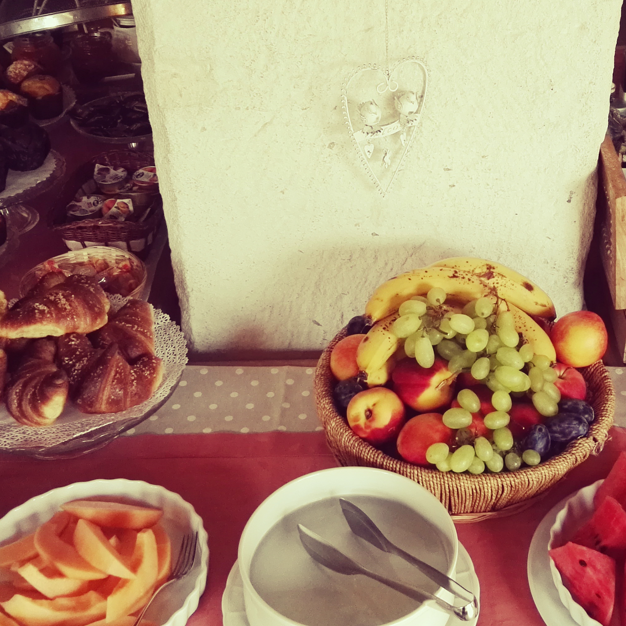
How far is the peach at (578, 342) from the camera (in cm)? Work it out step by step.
Endpoints: (550, 338), (608, 338)
Real size ≈ 6.5 cm
Apparent size = 608 − 550 = 58 px
Focal length ≈ 950 px
Depth = focal length × real size / apparent size = 950 × 6.5 / 58 = 106.5 cm
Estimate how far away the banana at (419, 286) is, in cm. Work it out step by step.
Endpoints: (364, 314), (487, 286)
Real size ≈ 14.7 cm
Apparent size = √((487 − 364)² + (314 − 286)²) = 126 px
Depth = focal length × real size / apparent size = 950 × 14.7 / 126 = 110.8 cm
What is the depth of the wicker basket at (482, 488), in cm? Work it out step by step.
Endpoints: (313, 385), (612, 425)
Real size ≈ 35.4 cm
Apparent size = √((612 − 313)² + (425 − 385)²) = 302 px
Depth = focal length × real size / apparent size = 950 × 35.4 / 302 = 111.4 cm
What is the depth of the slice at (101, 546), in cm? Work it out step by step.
Endpoints: (79, 519), (123, 578)
Real size ≈ 7.3 cm
Apparent size = √((123 − 79)² + (578 − 519)²) = 74 px
Depth = focal length × real size / apparent size = 950 × 7.3 / 74 = 93.7 cm
